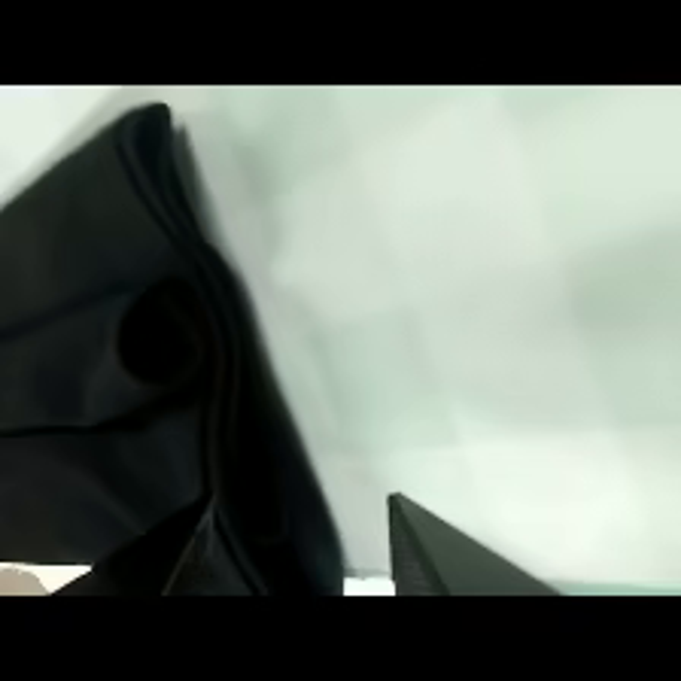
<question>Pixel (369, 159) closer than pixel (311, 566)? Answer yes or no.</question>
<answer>Yes.</answer>
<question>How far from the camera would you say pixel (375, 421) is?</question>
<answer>The distance from the camera to pixel (375, 421) comes out to 228 millimetres.</answer>
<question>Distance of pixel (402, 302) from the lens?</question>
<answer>In camera coordinates, pixel (402, 302) has a depth of 203 millimetres.</answer>
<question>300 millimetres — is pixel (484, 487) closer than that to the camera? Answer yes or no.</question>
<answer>Yes.</answer>
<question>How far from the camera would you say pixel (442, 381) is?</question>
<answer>From where the picture was taken, pixel (442, 381) is about 204 millimetres away.</answer>
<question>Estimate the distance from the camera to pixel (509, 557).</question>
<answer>Pixel (509, 557) sits 213 millimetres from the camera.</answer>
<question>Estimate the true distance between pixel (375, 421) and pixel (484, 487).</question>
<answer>The distance separating pixel (375, 421) and pixel (484, 487) is roughly 41 millimetres.</answer>
